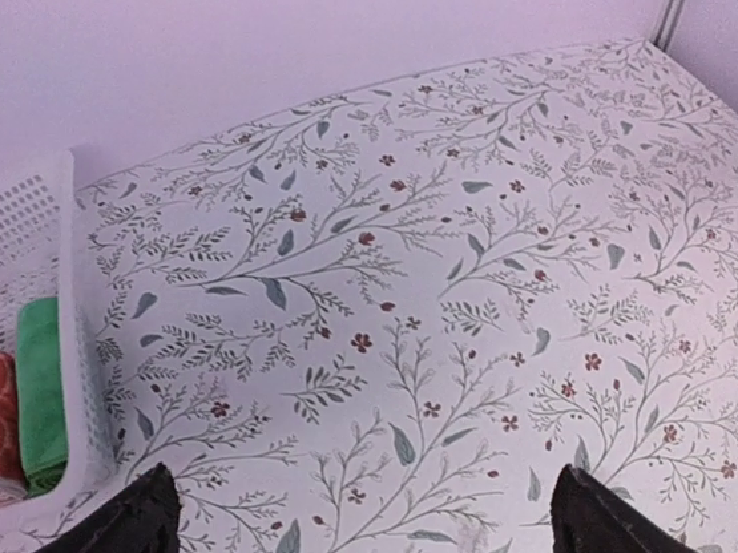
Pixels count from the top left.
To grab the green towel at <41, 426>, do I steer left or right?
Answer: Left.
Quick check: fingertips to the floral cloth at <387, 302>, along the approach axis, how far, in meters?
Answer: 0.276 m.
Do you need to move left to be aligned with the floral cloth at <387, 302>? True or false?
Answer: False.
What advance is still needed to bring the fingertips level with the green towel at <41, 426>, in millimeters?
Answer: 120 mm.
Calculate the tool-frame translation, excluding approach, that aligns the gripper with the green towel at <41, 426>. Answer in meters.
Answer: Left: 0.234 m and down: 0.125 m.
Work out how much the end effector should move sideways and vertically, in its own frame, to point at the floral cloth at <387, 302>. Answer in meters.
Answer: Right: 0.018 m and down: 0.104 m.
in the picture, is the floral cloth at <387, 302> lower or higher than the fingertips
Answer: Higher.
